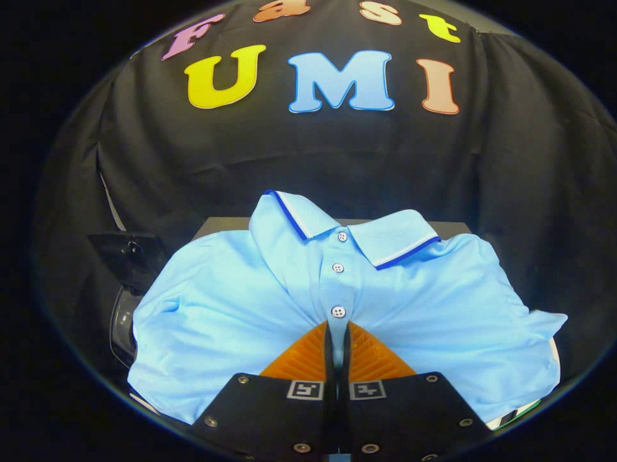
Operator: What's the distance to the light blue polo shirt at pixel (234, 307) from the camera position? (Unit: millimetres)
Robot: 163 mm
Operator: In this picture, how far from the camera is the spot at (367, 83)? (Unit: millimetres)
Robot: 528 mm
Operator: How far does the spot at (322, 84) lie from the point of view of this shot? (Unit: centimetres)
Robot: 55.9 cm
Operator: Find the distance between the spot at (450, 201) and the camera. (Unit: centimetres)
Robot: 74.0 cm
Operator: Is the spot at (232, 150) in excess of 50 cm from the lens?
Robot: Yes
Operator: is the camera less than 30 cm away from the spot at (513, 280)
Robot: No
